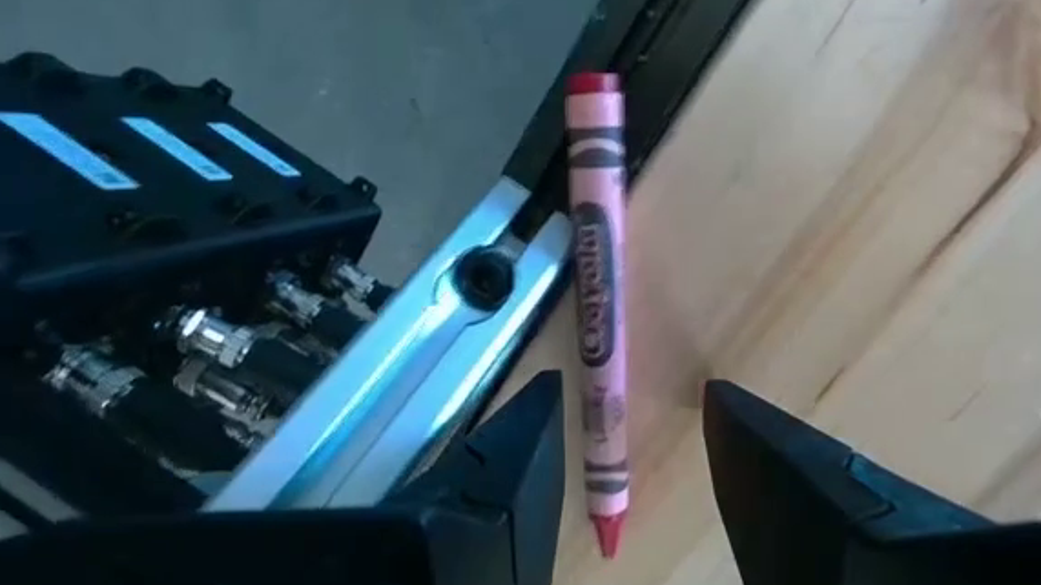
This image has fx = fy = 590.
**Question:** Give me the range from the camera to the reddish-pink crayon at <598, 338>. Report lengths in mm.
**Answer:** about 99 mm

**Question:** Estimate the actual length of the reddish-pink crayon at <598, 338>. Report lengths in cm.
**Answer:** about 8.7 cm

